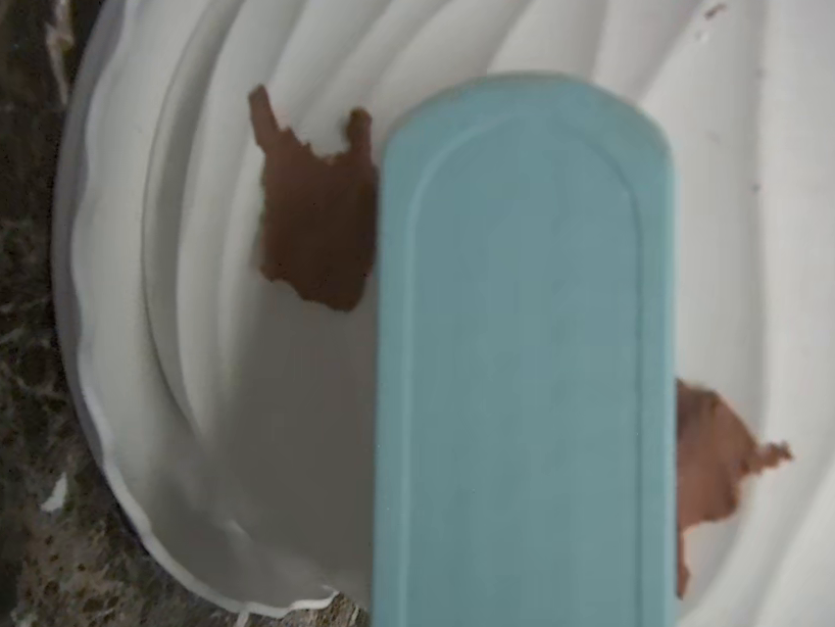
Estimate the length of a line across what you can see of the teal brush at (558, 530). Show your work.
Actual size ≈ 3.2 cm
Endpoints: (376, 527), (675, 532)
Apparent size = sqrt((675 - 376)^2 + (532 - 527)^2) = 299 px
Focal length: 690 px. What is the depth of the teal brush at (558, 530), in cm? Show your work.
Distance = focal length * actual size / apparent size = 690 * 3.2 / 299 = 7.4 cm
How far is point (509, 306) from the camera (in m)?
0.076
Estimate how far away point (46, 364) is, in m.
0.147
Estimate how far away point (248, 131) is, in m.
0.119
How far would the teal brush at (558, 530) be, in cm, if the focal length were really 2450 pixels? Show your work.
Distance = focal length * actual size / apparent size = 2450 * 3.2 / 299 = 26.2 cm
